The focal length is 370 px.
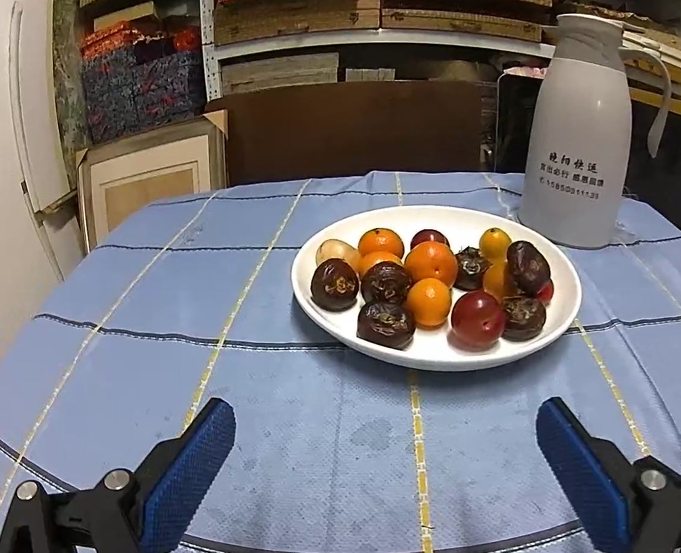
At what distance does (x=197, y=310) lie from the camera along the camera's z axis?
1.126 ft

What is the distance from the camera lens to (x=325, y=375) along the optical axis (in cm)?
26.3

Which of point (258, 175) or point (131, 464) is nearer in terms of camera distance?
point (131, 464)

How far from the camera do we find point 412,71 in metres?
1.092

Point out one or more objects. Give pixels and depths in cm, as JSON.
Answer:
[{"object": "tall white thermos jug", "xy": [580, 135], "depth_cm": 33.7}, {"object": "white plate", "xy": [566, 305], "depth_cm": 26.2}, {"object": "blue checked tablecloth", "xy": [282, 421], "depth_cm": 23.0}]

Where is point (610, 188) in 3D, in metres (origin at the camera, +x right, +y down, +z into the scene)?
(0.321, -0.113, 0.351)

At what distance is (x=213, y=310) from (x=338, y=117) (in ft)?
3.056

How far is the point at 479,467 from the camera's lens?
0.608 ft

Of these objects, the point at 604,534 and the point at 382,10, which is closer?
the point at 604,534

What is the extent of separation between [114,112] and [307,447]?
59.04 inches

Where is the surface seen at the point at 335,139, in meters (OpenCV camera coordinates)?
(-0.025, -0.436, 1.125)

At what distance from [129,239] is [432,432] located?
506mm

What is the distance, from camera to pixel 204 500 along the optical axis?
181 millimetres

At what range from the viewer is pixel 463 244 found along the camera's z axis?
15.56 inches

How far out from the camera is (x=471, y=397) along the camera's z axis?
0.231 metres

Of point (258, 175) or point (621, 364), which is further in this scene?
point (258, 175)

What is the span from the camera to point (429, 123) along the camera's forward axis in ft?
3.574

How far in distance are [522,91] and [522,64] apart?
0.153m
